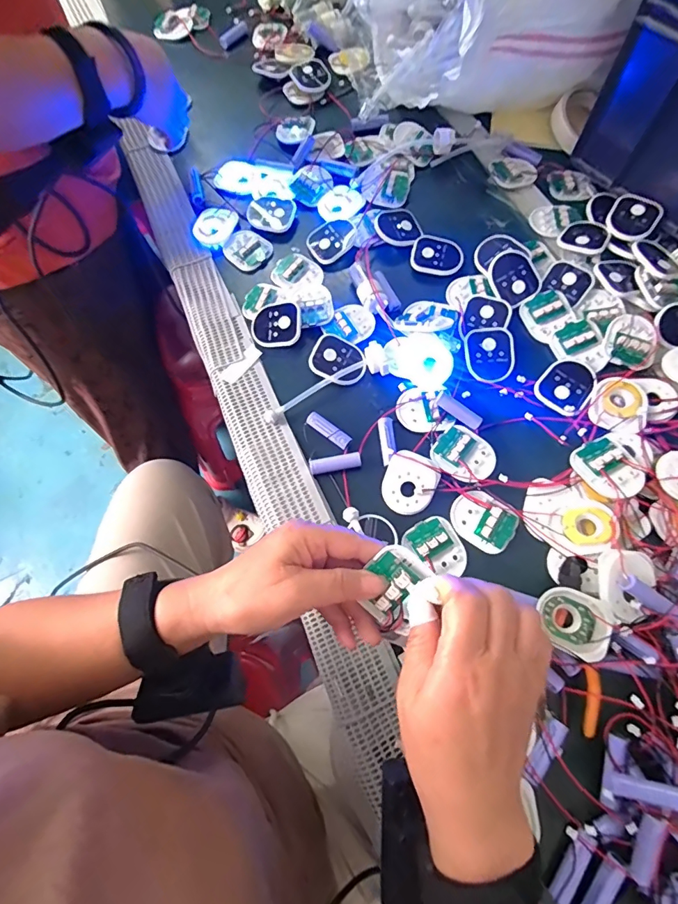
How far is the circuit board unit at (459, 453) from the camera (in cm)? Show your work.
Endpoints: (436, 439), (492, 473)
True size ≈ 6.3 cm
Apparent size = √((492 − 436)² + (473 − 439)²) = 66 px
Focal length ≈ 450 px
Distance = focal length × true size ÷ apparent size = 450 × 6.3 ÷ 66 = 43.0 cm
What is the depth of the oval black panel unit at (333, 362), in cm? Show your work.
Endpoints: (312, 348), (364, 374)
True size ≈ 6.1 cm
Apparent size = √((364 − 312)² + (374 − 348)²) = 58 px
Distance = focal length × true size ÷ apparent size = 450 × 6.1 ÷ 58 = 47.3 cm
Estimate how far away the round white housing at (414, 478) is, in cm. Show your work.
Endpoints: (420, 455), (398, 514)
True size ≈ 6.0 cm
Apparent size = √((420 − 398)² + (514 − 455)²) = 63 px
Distance = focal length × true size ÷ apparent size = 450 × 6.0 ÷ 63 = 42.9 cm
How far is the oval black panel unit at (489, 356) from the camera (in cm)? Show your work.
Endpoints: (490, 328), (491, 384)
True size ≈ 5.9 cm
Apparent size = √((491 − 490)² + (384 − 328)²) = 56 px
Distance = focal length × true size ÷ apparent size = 450 × 5.9 ÷ 56 = 47.4 cm
